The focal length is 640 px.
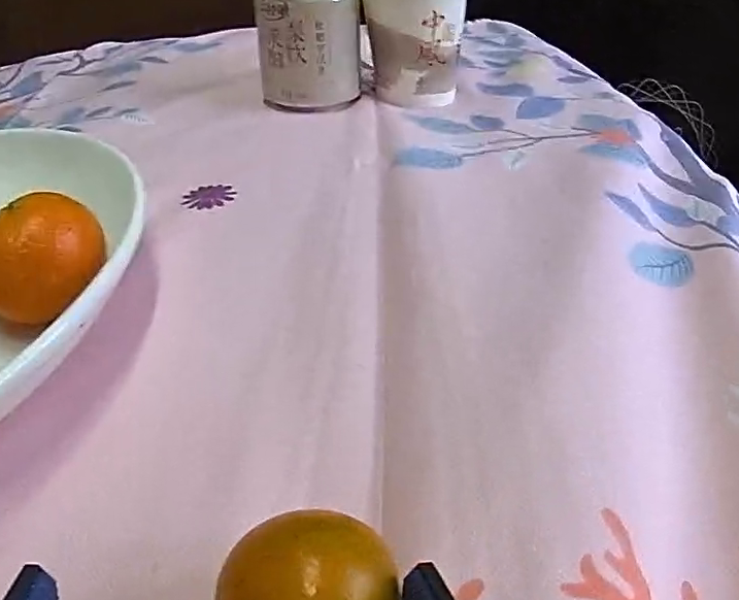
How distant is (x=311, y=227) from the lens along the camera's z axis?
0.27 meters

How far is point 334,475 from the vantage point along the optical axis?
159 mm

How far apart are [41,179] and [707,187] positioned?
0.34 m

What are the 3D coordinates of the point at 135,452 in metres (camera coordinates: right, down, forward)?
(-0.065, 0.042, 0.165)

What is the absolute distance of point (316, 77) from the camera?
1.238ft

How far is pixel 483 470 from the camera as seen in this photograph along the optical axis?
0.521 ft

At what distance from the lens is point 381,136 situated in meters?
0.35

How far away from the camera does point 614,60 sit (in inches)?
41.25

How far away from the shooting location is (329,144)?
0.34 meters

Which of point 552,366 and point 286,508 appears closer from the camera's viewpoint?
point 286,508

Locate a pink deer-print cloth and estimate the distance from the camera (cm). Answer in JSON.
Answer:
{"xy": [435, 350], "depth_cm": 19.9}

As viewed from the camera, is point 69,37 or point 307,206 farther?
point 69,37

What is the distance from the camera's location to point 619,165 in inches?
12.06

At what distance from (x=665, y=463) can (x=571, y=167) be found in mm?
180

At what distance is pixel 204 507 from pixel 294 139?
0.25m

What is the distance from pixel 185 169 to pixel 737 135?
47.07 inches

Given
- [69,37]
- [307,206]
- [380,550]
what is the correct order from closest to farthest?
[380,550] → [307,206] → [69,37]

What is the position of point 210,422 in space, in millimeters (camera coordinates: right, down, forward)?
(-45, 35, 175)
